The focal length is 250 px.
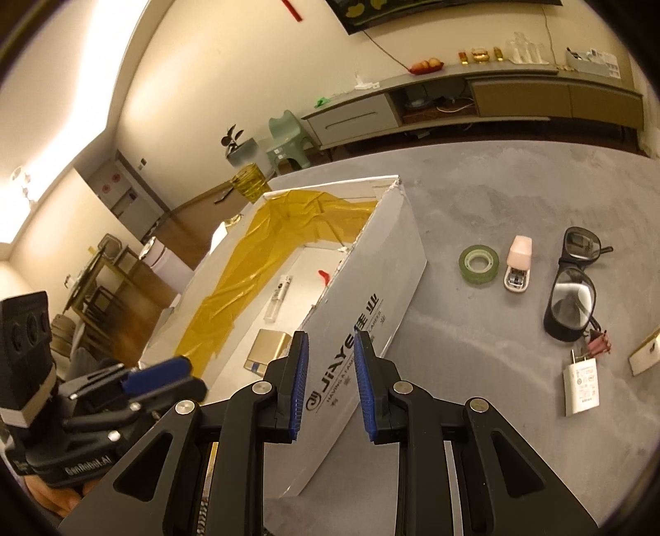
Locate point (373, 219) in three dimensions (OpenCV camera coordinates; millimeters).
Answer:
(36, -41, 191)

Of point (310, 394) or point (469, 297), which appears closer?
point (310, 394)

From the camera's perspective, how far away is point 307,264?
399 mm

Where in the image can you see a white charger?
(581, 385)

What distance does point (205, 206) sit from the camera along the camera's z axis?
316.6 centimetres

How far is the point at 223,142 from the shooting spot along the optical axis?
7.080 ft

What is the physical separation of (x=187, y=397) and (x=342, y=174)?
54.6cm

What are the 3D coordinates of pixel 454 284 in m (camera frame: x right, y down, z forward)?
(0.140, 0.013, 0.255)

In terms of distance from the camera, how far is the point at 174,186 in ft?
12.505

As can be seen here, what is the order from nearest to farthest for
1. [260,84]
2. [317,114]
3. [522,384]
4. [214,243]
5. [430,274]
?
[522,384]
[430,274]
[214,243]
[317,114]
[260,84]

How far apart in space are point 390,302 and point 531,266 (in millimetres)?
171

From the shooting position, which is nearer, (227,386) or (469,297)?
(469,297)

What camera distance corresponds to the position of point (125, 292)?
10.253ft

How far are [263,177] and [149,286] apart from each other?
279.5 cm

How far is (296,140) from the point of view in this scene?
70.96 inches

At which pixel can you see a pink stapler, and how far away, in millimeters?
(517, 264), 189 millimeters

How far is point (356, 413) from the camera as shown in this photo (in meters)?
0.219

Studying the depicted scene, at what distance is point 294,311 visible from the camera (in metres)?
0.349

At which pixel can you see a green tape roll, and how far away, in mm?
(478, 264), 248 mm

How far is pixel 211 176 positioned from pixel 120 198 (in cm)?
314.2
